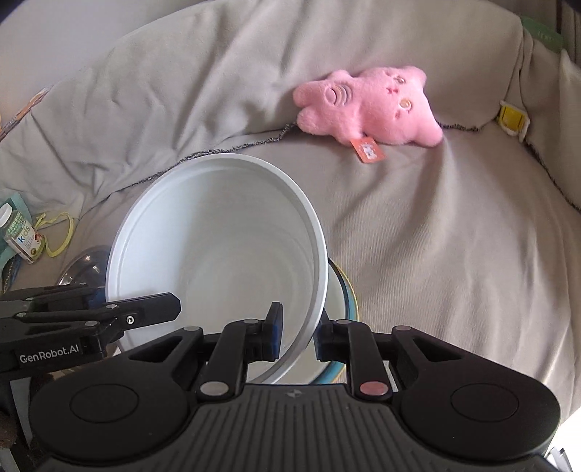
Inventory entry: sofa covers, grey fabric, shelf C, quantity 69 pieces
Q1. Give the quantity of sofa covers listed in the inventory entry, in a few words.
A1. 69 pieces

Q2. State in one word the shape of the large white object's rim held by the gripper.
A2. Round

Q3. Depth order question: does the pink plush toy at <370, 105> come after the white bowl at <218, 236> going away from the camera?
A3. Yes.

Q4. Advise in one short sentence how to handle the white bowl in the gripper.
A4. Keep a steady hold on its rim and lower it gently before letting go.

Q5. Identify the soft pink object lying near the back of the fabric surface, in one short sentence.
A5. It is a plush toy.

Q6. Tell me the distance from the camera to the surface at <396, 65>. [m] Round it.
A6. 0.38 meters.

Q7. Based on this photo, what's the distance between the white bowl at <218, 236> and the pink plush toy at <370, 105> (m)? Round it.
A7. 0.32 meters.

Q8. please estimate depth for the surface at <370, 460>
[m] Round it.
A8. 0.04 meters.

